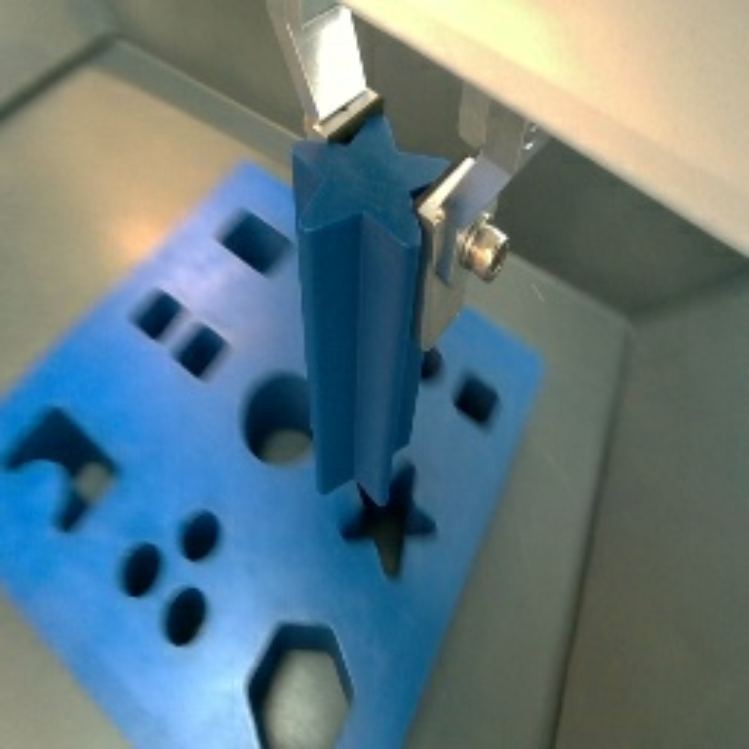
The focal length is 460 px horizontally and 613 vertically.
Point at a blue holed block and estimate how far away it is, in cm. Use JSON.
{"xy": [159, 533], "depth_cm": 20.6}
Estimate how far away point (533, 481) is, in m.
0.290
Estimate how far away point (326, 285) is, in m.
0.117
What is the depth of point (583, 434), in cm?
30.8
